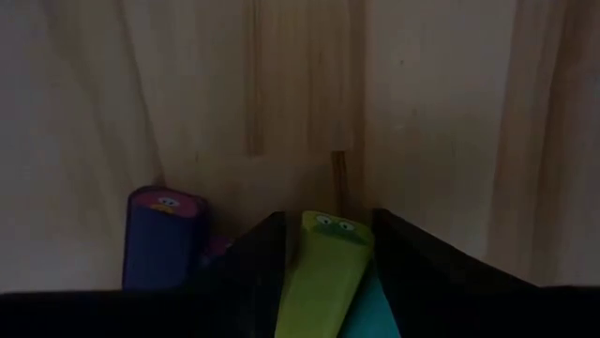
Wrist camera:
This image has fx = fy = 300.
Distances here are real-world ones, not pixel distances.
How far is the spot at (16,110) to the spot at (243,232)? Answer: Straight-line distance, the spot at (16,110) to the spot at (243,232): 85mm.
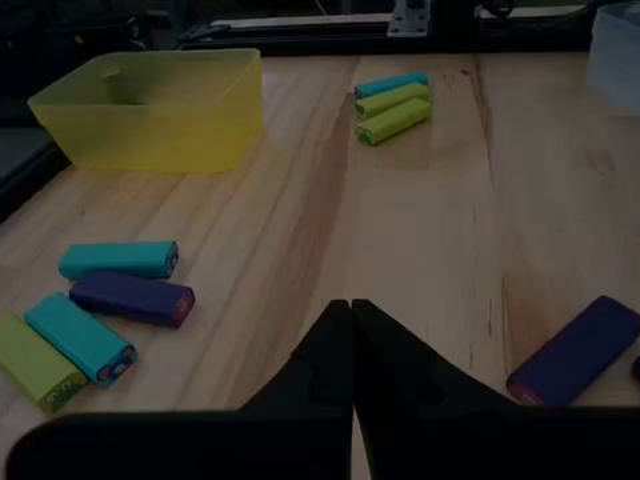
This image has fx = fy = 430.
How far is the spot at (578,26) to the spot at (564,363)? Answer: Straight-line distance, the spot at (578,26) to the spot at (564,363): 459mm.
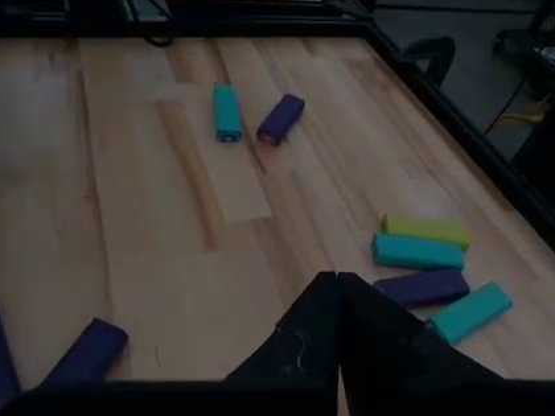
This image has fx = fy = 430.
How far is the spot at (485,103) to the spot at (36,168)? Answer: Straight-line distance, the spot at (485,103) to the spot at (36,168): 2405mm.
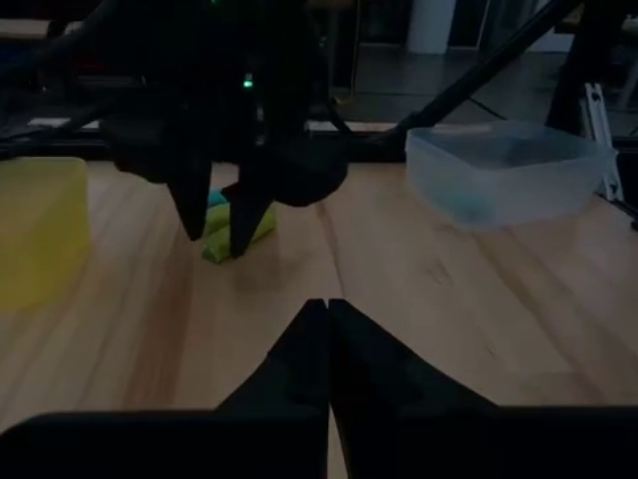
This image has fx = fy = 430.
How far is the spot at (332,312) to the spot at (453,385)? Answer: Straight-line distance, the spot at (332,312) to the spot at (453,385): 35mm.
